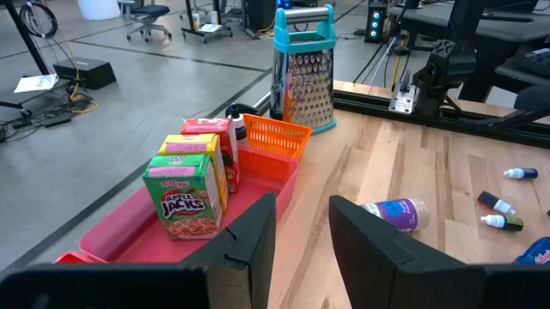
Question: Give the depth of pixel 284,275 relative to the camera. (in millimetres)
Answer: Depth: 355 millimetres.

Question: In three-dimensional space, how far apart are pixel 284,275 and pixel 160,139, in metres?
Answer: roughly 2.016 metres

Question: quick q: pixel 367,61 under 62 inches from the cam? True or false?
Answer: False

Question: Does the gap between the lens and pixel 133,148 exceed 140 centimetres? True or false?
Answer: True

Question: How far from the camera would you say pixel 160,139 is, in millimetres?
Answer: 2132 millimetres, roughly.

